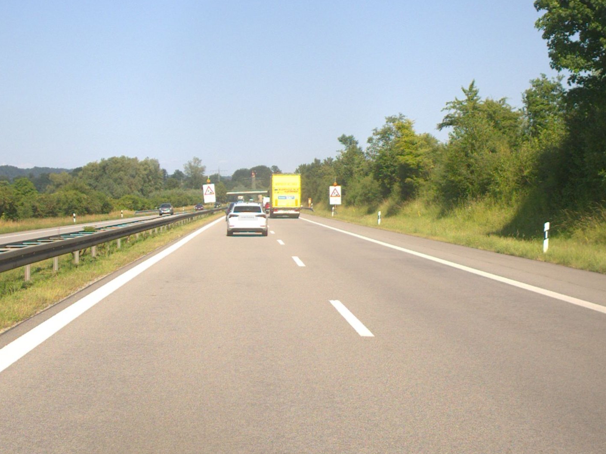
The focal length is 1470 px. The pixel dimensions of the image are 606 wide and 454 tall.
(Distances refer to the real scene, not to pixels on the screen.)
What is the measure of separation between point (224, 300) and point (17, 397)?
1075cm

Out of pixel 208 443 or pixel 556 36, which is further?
pixel 556 36

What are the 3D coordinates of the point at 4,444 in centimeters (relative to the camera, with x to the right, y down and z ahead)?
(-184, 133, 902)

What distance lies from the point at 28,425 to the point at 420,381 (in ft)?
12.5

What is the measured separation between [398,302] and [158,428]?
1232 cm

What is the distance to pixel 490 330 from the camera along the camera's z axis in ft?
56.4

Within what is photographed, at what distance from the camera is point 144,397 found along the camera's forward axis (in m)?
11.2

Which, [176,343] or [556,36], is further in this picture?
[556,36]

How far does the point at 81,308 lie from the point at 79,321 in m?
1.62

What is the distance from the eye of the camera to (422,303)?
2146 centimetres

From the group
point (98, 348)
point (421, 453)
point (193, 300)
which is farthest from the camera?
point (193, 300)

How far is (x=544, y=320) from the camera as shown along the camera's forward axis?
18589 mm

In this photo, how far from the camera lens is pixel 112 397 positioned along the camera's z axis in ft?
36.8

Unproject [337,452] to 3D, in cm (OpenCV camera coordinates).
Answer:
(21, 133, 880)

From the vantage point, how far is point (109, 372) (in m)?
12.8

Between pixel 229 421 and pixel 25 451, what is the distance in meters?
1.75

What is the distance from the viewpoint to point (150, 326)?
17085 mm

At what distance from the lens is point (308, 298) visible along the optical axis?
22.4m

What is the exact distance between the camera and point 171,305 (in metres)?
20.7

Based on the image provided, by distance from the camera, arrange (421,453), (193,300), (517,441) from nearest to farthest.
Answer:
(421,453), (517,441), (193,300)

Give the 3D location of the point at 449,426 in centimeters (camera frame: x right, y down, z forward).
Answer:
(99, 133, 994)

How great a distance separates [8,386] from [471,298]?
480 inches

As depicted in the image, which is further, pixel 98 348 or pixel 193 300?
pixel 193 300
